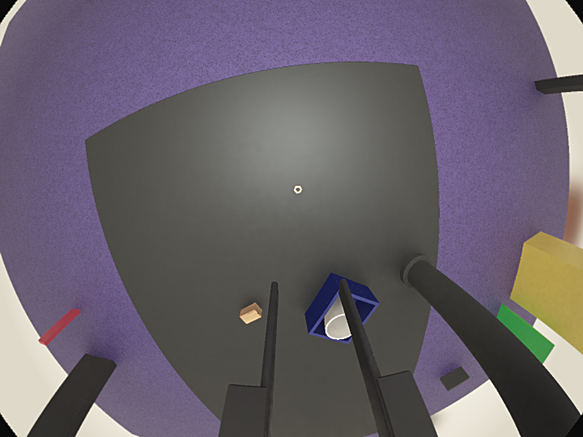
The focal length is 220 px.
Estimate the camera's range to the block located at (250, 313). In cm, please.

44.7 cm.

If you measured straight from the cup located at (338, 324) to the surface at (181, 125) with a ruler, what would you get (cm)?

53.7 cm.

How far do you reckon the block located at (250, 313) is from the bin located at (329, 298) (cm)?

17.7 cm.

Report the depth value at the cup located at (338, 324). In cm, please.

44.1 cm.

